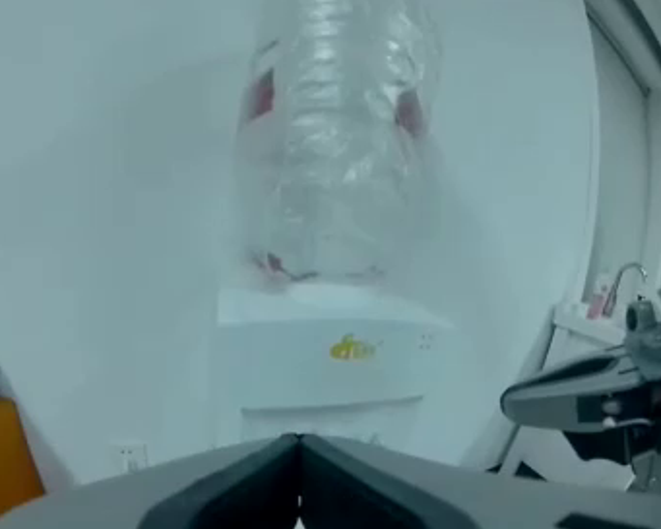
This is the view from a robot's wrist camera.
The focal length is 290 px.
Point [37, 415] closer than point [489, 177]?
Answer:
yep
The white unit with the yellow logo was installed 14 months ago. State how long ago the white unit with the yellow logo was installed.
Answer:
The white unit was installed 14 months ago.
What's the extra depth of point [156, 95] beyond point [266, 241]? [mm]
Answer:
89 mm.
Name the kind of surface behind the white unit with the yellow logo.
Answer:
A plain, pale wall
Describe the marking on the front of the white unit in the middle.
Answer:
It has a small yellow logo on its front.
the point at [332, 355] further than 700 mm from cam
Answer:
nope
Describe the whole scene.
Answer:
A white wall-mounted unit with a yellow logo is fixed to a pale wall, with clear crinkled plastic above it. Dark gripper fingers show at the bottom edge, and a grey and black mechanical device is on the right. A curved metal faucet is visible behind that device, and part of an orange object shows at the lower left.
